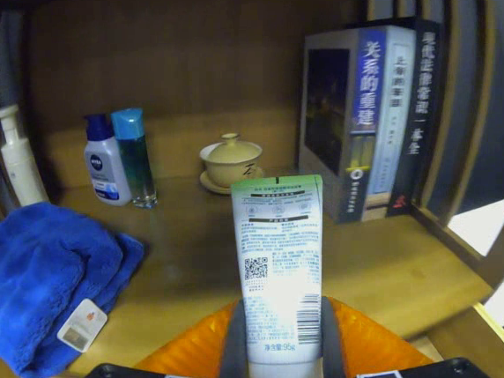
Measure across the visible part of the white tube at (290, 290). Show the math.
Physical span ≈ 3.6 cm
Edge pixels: (241, 290), (322, 290)
Apparent span = 322 - 241 = 81 px
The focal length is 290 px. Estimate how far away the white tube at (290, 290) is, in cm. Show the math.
Distance = focal length * physical span / apparent span = 290 * 3.6 / 81 = 12.9 cm
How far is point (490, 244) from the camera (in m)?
0.240
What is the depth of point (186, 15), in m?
0.345
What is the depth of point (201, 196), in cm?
42.1
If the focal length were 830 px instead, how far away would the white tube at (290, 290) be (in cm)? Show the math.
Distance = focal length * physical span / apparent span = 830 * 3.6 / 81 = 36.9 cm
